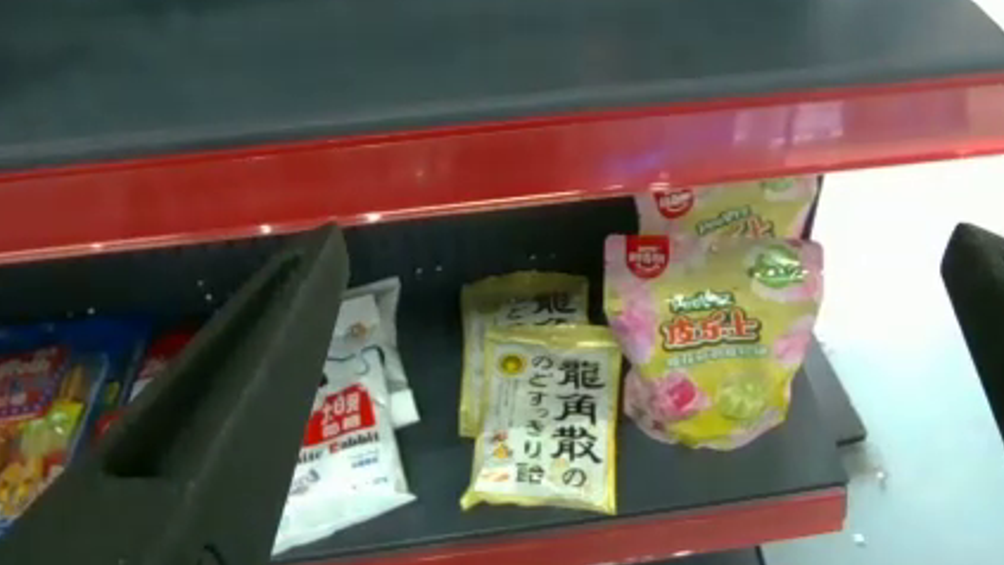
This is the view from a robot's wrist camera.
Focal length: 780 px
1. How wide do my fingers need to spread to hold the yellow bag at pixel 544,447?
120 millimetres.
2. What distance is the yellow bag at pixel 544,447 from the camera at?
689 millimetres.
